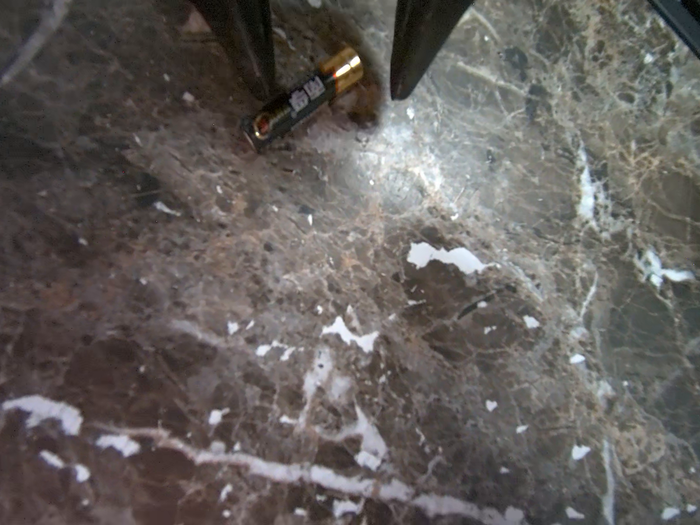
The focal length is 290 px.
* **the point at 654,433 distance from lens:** 0.134m
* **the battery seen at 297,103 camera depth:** 0.091m
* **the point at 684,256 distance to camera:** 0.136m
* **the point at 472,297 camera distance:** 0.114m
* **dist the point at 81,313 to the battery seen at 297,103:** 0.089m
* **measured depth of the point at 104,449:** 0.087m
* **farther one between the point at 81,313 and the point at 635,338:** the point at 635,338
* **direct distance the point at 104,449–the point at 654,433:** 0.209m
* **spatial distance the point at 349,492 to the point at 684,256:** 0.168m
